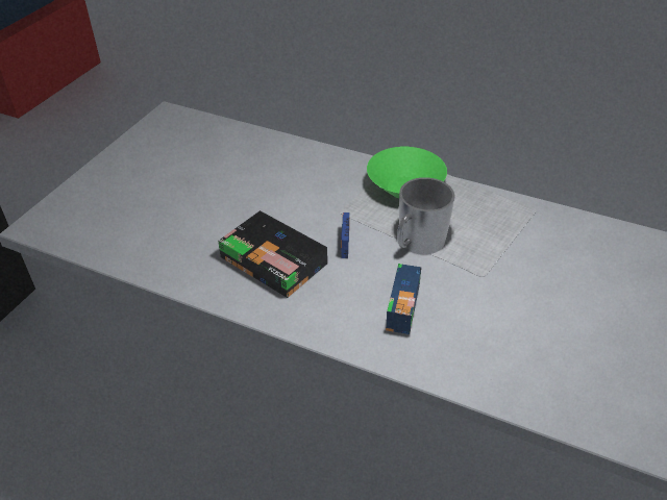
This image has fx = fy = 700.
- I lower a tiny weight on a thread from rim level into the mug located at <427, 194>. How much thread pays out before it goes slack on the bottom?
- 3.8in
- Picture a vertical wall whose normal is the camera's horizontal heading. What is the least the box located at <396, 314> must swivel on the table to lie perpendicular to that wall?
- 14°
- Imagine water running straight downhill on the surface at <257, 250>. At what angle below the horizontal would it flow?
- 0°
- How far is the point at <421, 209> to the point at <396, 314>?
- 7.4in
